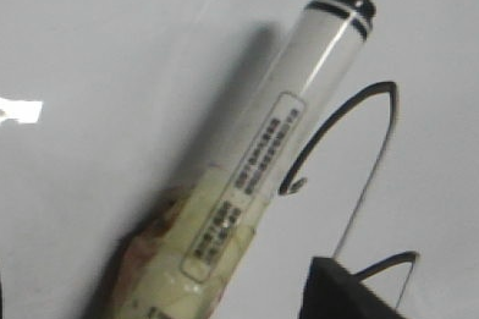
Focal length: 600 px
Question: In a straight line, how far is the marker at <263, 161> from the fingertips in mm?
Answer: 35 mm

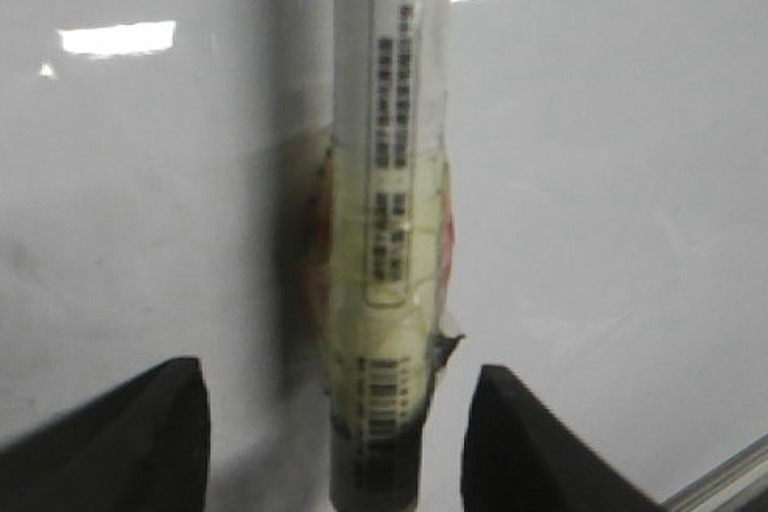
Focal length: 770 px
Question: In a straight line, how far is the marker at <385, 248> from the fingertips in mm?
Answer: 35 mm

